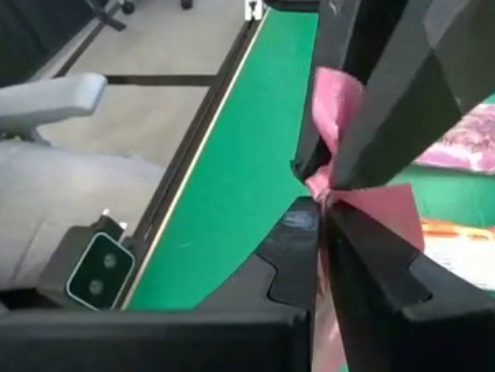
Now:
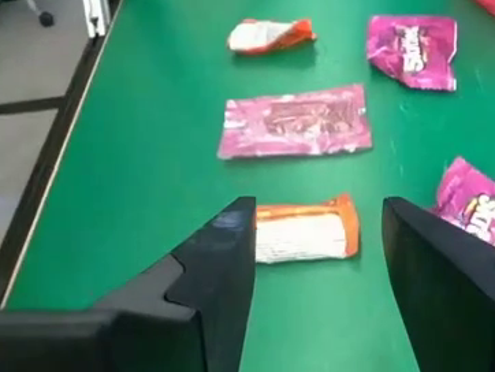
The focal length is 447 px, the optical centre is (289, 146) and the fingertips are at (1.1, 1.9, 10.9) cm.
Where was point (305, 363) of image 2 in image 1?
out of view
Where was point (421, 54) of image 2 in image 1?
out of view
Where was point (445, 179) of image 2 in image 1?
out of view
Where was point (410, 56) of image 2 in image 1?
out of view
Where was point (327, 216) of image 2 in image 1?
[494, 244]
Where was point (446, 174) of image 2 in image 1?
out of view
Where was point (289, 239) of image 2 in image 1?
[449, 260]
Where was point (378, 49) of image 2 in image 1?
out of view
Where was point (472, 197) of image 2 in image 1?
out of view
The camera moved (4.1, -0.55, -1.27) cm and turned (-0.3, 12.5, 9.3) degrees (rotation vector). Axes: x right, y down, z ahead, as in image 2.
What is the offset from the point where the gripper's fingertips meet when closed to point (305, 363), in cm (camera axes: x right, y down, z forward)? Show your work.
Same point in image 1: out of view, so can't triangulate
Depth by eye: about 23.7 cm
Right of the camera = (x - centre x) * depth / focal length = (305 - 289) * 23.7 / 447 = 0.8 cm
Down from the camera = (y - centre y) * depth / focal length = (363 - 146) * 23.7 / 447 = 11.5 cm
Offset = (right, down, depth) - fingertips = (0.8, 11.5, 23.7) - (1.1, 1.9, 10.9) = (-0.3, 9.6, 12.8) cm
Between the fingers? no
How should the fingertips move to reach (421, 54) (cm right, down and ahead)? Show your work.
Same point in image 1: out of view, so can't triangulate
Depth by eye: about 34.1 cm
Right of the camera: about 10.2 cm
Down from the camera: about -7.1 cm
Offset = (right, down, depth) - fingertips = (10.2, -7.1, 34.1) - (1.1, 1.9, 10.9) = (9.1, -9.0, 23.2) cm
Between the fingers? no
